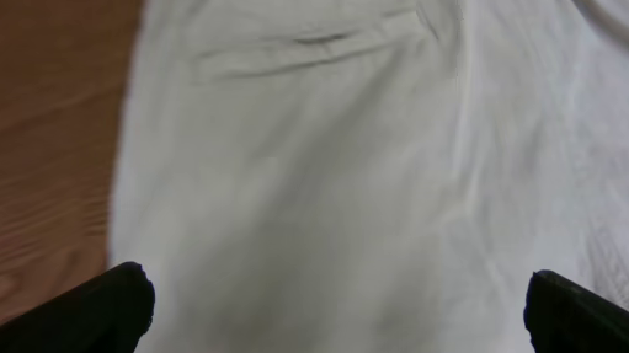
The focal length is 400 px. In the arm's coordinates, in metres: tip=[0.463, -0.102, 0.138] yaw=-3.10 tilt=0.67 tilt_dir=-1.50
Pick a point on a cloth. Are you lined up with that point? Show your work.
Cloth: pixel (428, 116)
Where the gripper would land, going straight down: (343, 252)
Gap right in the picture ≈ 0.052 m
Gap up in the picture ≈ 0.082 m
Picture right, in the arm's axes = (cos(yaw), sin(yaw)) = (cos(-3.10), sin(-3.10)) = (-0.999, -0.042)
Picture up, in the arm's axes = (-sin(yaw), cos(yaw)) = (0.042, -0.999)
Move = gap right · picture right + gap up · picture up = 0.052 · (-0.999, -0.042) + 0.082 · (0.042, -0.999) = (-0.049, -0.084) m
Goal = tip + move = (0.463, -0.102) + (-0.049, -0.084) = (0.414, -0.186) m
Distance to move = √((-0.049)² + (-0.084)²) = 0.097 m
Lined up (within 0.02 m)? 0.097 ≥ 0.02, so no
